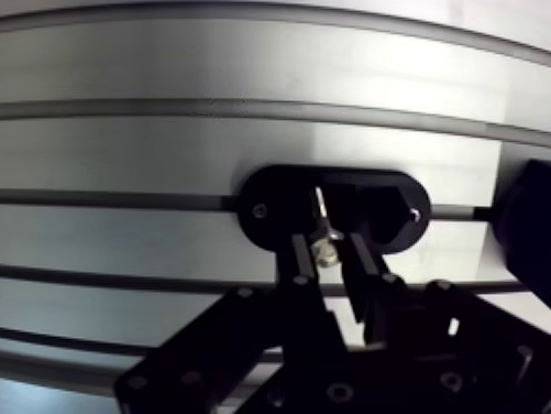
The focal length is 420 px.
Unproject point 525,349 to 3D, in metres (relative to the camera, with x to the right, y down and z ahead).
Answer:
(0.071, 0.040, 0.099)

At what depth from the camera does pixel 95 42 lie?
19.0 centimetres

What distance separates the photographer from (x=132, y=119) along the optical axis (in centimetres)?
20.3

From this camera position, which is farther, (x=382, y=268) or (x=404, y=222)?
(x=404, y=222)

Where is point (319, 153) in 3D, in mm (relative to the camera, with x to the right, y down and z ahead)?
(23, -27, 216)

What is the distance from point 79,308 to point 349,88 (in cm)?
20.2

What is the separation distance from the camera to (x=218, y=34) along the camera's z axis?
0.194 metres

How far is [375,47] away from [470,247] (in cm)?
13.1

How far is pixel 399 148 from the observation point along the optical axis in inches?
8.58

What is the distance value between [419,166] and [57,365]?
10.42 inches

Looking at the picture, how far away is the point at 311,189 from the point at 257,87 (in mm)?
57

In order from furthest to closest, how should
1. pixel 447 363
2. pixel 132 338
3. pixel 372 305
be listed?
pixel 132 338
pixel 372 305
pixel 447 363

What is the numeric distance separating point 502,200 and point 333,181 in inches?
4.39

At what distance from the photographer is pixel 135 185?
8.41 inches

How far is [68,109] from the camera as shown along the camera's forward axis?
0.205 metres

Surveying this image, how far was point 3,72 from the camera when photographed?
188mm

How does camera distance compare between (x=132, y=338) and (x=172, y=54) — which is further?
(x=132, y=338)

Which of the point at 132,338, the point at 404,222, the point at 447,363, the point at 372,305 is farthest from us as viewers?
the point at 132,338

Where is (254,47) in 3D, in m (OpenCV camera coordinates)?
(-0.010, -0.078, 0.197)

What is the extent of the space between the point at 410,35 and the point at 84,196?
0.198 meters

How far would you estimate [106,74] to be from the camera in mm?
195

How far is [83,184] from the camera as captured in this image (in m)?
0.211

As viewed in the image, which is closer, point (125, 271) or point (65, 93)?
point (65, 93)
